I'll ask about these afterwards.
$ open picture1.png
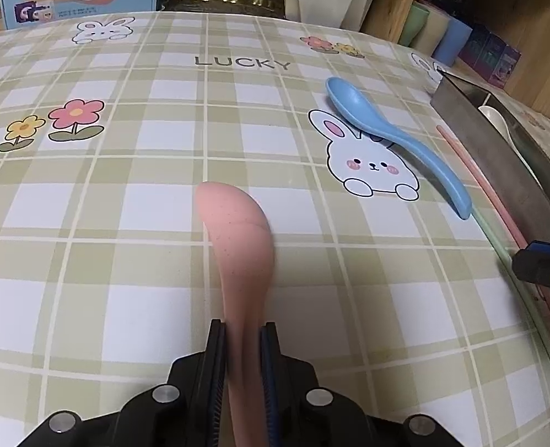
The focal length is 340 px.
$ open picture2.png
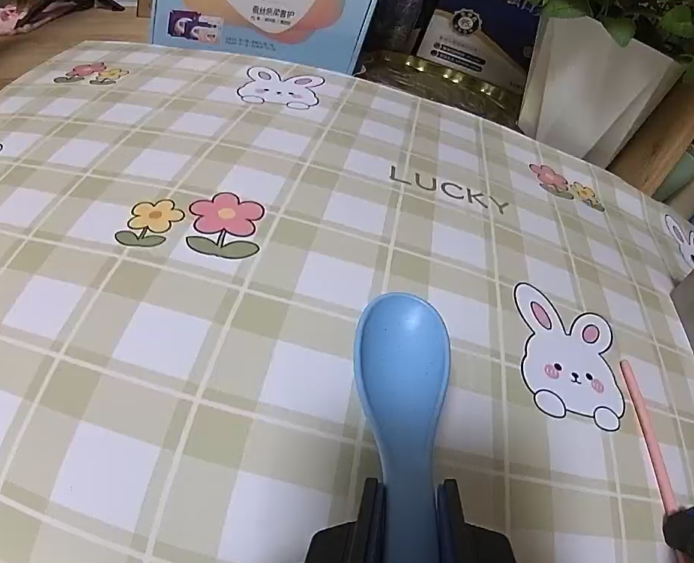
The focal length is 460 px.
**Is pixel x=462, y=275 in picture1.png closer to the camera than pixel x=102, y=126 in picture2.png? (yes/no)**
Yes

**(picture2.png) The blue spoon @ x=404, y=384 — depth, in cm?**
15 cm

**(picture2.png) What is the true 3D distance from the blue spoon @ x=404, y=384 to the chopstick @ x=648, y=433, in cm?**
16 cm

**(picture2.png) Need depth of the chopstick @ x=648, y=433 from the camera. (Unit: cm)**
21 cm

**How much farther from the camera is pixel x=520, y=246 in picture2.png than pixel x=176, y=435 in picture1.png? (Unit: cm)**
23 cm

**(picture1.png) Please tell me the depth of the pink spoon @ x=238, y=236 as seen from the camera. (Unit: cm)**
15 cm

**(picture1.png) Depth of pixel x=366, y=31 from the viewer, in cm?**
50 cm

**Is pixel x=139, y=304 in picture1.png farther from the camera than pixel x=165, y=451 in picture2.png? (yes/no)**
No

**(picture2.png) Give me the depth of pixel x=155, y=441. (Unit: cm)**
15 cm

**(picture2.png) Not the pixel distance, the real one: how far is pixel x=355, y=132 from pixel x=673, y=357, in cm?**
29 cm

